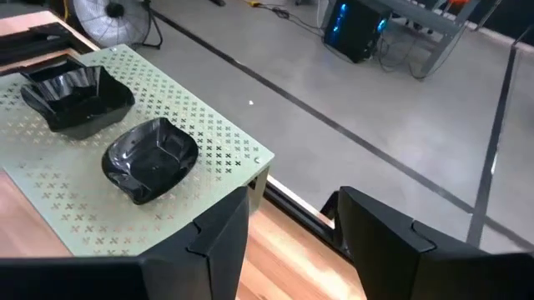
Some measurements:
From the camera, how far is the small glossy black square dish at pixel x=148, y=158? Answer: I'd say 289 mm.
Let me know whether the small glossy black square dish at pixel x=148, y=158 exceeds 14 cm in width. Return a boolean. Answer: false
